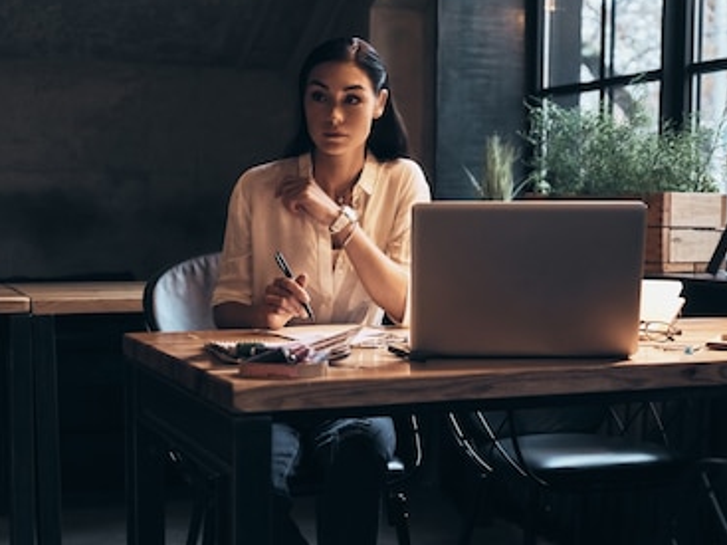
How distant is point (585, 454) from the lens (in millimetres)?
2706

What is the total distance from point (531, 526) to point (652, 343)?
22.4 inches

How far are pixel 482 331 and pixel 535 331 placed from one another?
86mm

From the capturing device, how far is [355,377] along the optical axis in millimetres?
1817

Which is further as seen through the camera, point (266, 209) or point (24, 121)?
point (24, 121)

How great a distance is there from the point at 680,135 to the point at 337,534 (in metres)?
2.09

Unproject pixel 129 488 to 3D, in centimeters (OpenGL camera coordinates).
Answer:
(-45, -42, -239)

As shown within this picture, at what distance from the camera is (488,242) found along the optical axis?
76.4 inches

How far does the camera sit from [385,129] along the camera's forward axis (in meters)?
2.90

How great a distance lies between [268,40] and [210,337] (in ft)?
14.1

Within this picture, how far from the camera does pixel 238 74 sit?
6697 millimetres

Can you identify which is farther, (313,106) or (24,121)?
(24,121)

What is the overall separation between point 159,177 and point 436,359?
4.77 m

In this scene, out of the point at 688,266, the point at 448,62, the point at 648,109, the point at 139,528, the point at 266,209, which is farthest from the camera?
the point at 448,62

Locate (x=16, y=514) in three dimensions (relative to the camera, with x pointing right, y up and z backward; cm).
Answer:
(-99, -69, -351)

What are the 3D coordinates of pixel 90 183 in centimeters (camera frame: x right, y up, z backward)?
(-142, 46, -648)

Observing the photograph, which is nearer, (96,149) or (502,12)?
(502,12)

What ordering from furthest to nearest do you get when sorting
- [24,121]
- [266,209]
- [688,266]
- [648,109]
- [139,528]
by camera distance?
[24,121]
[648,109]
[688,266]
[266,209]
[139,528]

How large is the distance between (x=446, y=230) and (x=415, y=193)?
928mm

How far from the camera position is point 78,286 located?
171 inches

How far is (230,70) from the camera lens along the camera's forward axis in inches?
263

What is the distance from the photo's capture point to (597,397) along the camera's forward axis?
1981 millimetres

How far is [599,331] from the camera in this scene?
78.7 inches
